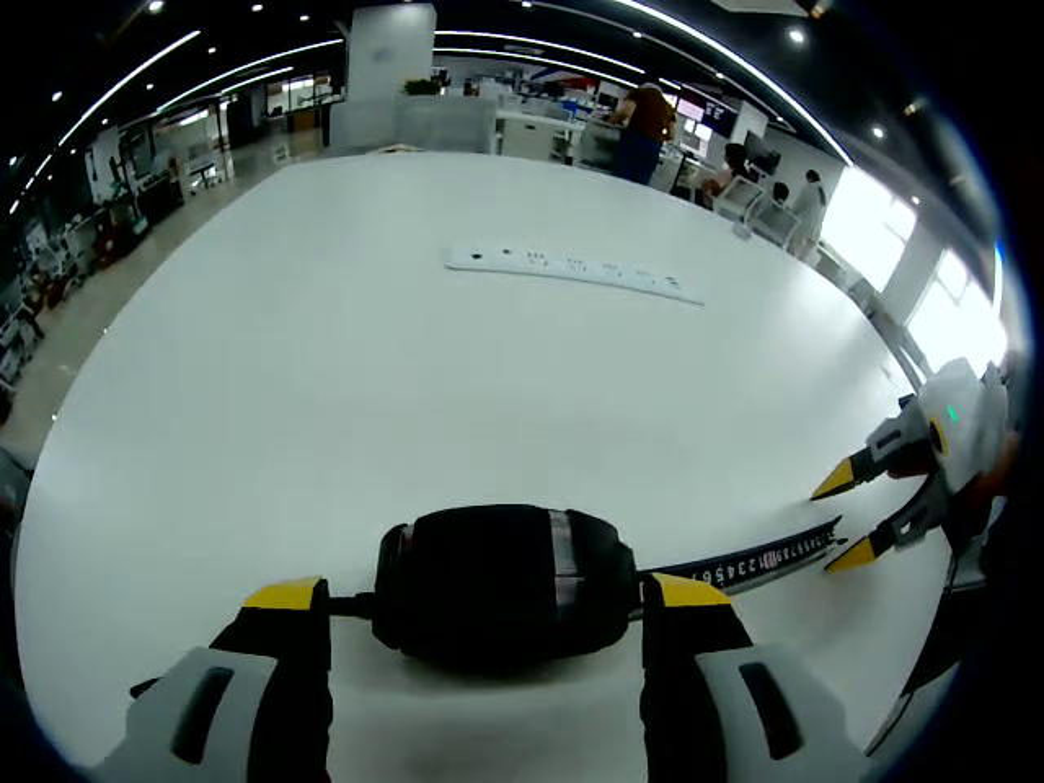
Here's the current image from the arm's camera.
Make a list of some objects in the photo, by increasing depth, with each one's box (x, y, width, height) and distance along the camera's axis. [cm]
white power strip: [445, 245, 260, 62]; 32.0 cm
office chair: [713, 176, 52, 47]; 206.1 cm
office chair: [574, 119, 48, 52]; 228.1 cm

